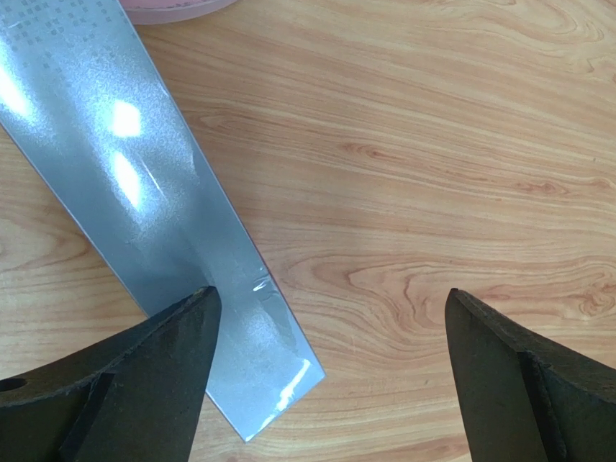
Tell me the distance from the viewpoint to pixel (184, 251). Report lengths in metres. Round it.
0.15m

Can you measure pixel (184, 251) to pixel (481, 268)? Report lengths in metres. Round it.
0.21m

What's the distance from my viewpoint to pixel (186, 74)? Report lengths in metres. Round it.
0.21m

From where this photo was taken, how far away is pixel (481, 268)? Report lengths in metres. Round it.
0.29m

